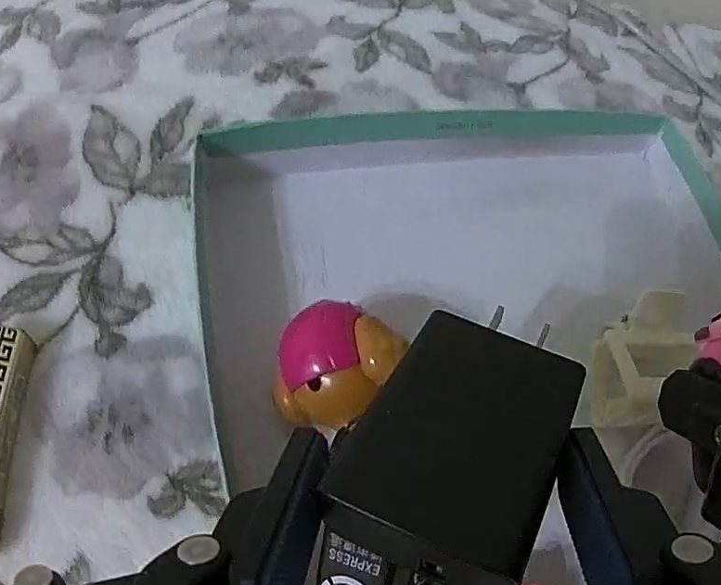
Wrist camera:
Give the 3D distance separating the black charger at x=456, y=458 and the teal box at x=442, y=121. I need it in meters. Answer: ~0.165 m
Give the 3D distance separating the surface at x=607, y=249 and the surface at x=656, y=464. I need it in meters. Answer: ~0.098 m
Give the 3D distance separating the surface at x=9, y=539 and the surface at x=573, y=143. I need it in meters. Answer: ~0.292 m
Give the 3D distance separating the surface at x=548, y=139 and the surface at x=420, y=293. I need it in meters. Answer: ~0.103 m
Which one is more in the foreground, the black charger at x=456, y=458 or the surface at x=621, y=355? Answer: the black charger at x=456, y=458
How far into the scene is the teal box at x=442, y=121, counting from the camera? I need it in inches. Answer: ~9.1 in
